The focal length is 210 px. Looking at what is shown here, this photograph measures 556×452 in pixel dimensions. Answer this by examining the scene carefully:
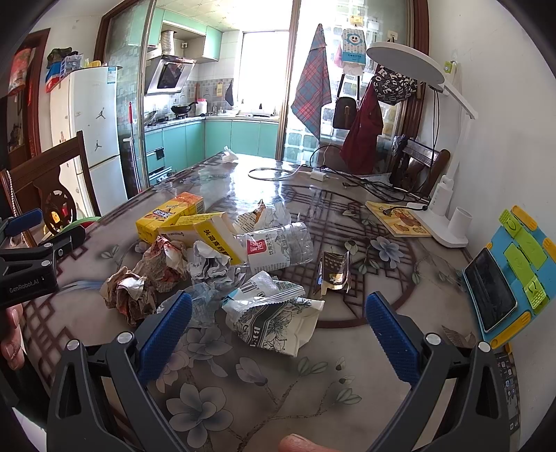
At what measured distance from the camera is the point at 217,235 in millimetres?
231

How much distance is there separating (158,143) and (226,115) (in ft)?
3.640

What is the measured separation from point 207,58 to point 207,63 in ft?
1.088

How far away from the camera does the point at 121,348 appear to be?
0.054m

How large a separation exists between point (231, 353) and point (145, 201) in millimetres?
420

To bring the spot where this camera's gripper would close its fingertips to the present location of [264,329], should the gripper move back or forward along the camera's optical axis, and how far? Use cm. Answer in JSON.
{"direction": "forward", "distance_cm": 7.1}

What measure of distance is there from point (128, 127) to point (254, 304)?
6.519 ft

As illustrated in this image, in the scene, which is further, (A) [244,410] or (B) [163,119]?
(B) [163,119]

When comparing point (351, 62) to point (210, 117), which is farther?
point (210, 117)

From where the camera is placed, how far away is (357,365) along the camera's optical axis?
188 millimetres

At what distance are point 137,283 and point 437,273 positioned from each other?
0.470 metres

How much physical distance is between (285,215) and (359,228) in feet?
0.609

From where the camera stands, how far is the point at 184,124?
2186 millimetres

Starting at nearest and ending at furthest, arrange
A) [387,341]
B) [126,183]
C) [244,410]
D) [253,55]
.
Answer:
[387,341], [244,410], [126,183], [253,55]

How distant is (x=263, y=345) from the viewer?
7.15 inches

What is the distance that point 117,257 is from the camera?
0.919 ft

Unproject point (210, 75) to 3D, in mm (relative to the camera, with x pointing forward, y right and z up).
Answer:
(2621, -1109, 2554)

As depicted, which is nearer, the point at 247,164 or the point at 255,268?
the point at 255,268

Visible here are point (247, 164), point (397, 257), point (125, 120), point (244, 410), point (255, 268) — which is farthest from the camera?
point (125, 120)

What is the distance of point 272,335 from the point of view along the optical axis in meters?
0.193

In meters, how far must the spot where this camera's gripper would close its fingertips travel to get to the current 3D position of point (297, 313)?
0.094

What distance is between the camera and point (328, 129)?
1089 millimetres

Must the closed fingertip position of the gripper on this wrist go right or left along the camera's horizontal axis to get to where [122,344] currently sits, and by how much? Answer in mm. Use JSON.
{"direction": "left", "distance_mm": 60}

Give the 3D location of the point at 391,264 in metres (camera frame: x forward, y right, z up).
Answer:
(0.339, 0.200, -0.052)

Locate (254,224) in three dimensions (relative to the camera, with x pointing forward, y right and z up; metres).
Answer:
(0.348, -0.040, 0.016)

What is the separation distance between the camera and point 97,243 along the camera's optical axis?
0.972ft

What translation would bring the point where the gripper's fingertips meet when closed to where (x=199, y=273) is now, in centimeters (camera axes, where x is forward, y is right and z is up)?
(7.6, -8.1, -0.3)
